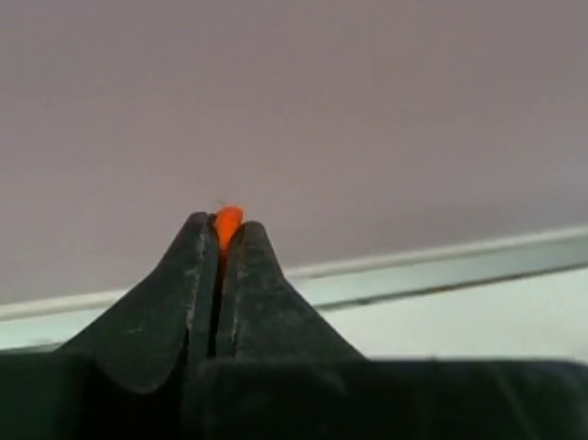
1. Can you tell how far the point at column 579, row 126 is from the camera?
Around 42.2cm.
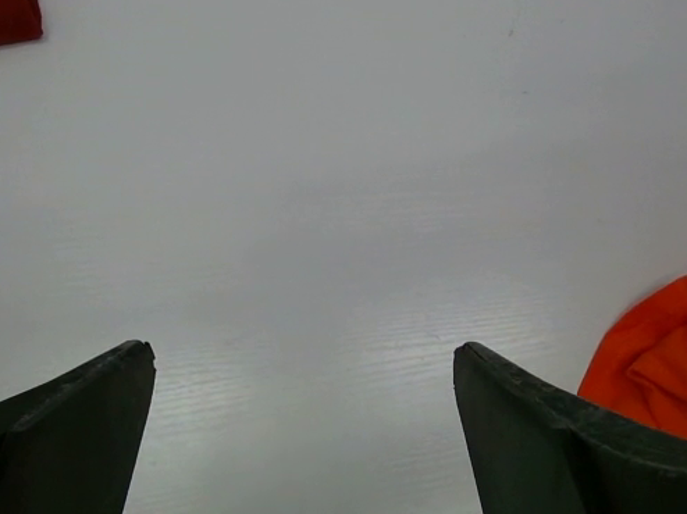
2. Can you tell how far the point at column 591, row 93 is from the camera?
Around 40.8cm.
